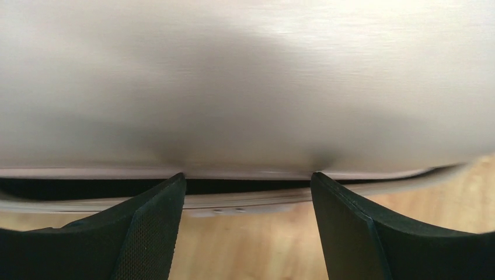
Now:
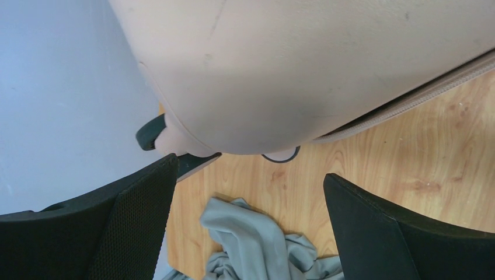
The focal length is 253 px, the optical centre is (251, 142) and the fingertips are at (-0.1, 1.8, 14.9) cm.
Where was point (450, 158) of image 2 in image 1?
[284, 255]
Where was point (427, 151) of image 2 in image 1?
[266, 244]
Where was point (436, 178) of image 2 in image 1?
[271, 276]
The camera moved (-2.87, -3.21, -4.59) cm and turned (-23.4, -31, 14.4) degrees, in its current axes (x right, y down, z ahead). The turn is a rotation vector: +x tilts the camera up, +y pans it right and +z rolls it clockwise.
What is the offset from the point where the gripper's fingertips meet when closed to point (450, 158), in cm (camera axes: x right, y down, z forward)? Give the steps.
Same point in image 1: (284, 255)
Lens distortion: small
Without the rotation = (284, 255) rotated by (23.4, 31, -14.4) degrees = (461, 125)
Disparity in y = 125 - 158 = -33 px
Pixels from centre = 125 - 142 = -17 px
Depth = (focal length * move down - pixels from centre * move ahead) / disparity = (253 * (-3.21) - (-17) * (-4.59)) / (-33) = (-812.13 - 78.03) / (-33) = -890.16 / (-33) = 27.0 cm
Right of the camera: about 21.6 cm
Down from the camera: about 1.7 cm
From the fingertips = (right, down, depth) - fingertips = (21.6, 1.7, 27.0) - (-0.1, 1.8, 14.9) = (21.7, -0.1, 12.1) cm
Between the fingers? no
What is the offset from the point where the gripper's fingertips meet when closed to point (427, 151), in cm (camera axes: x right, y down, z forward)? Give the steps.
Same point in image 1: (266, 244)
Lens distortion: small
Without the rotation = (266, 244) rotated by (23.4, 31, -14.4) degrees = (434, 117)
Disparity in y = 117 - 151 = -34 px
Pixels from centre = 117 - 142 = -25 px
Depth = (focal length * move down - pixels from centre * move ahead) / disparity = (253 * (-3.21) - (-25) * (-4.59)) / (-34) = (-812.13 - 114.75) / (-34) = -926.88 / (-34) = 27.3 cm
Right of the camera: about 19.2 cm
Down from the camera: about 1.0 cm
From the fingertips = (right, down, depth) - fingertips = (19.2, 1.0, 27.3) - (-0.1, 1.8, 14.9) = (19.3, -0.8, 12.4) cm
Between the fingers? no
